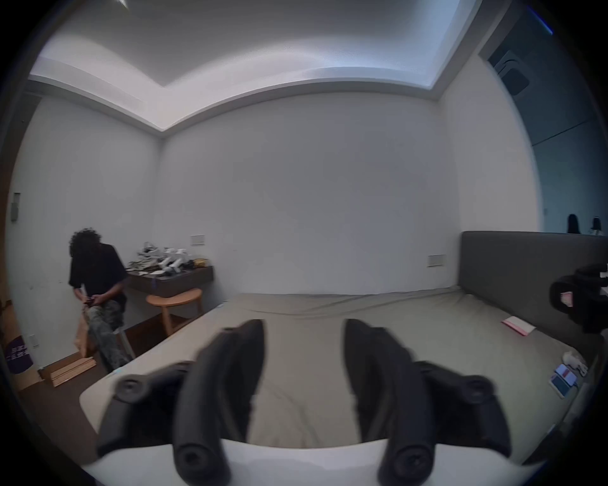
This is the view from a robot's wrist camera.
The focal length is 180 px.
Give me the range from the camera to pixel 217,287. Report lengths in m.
1.58

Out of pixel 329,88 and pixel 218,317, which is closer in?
pixel 218,317

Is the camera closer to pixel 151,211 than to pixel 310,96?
nope

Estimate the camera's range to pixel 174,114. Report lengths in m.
1.46

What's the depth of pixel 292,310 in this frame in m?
1.16

